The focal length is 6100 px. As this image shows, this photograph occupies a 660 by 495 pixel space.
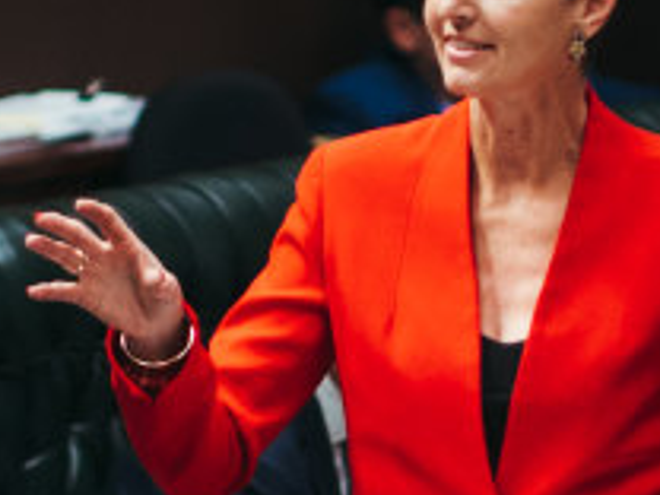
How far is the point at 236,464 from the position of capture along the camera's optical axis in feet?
16.4

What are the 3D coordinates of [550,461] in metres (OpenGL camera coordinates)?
(0.18, -0.17, -4.95)

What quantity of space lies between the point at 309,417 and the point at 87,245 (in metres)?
2.55

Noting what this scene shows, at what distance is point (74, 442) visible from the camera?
26.2 ft

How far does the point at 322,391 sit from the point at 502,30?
96.4 inches

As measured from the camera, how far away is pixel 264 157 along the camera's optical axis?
10.3 metres

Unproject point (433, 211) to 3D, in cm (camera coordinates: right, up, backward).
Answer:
(9, 3, -506)

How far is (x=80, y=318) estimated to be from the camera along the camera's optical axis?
314 inches

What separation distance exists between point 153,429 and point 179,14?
7.83 meters

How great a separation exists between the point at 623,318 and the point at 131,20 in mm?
7521

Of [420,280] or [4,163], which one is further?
[4,163]

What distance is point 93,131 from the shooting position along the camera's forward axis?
11.4 meters

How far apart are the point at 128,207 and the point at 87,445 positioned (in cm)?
32

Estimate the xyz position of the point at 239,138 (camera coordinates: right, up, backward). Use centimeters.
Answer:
(-15, 19, -1033)

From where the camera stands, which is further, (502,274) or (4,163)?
(4,163)

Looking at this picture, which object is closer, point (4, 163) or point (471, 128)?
point (471, 128)

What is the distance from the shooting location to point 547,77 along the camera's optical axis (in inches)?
197

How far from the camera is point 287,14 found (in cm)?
1309

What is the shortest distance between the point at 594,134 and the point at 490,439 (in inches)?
11.6

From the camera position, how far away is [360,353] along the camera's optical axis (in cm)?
502

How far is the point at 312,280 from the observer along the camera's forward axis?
5.13 metres
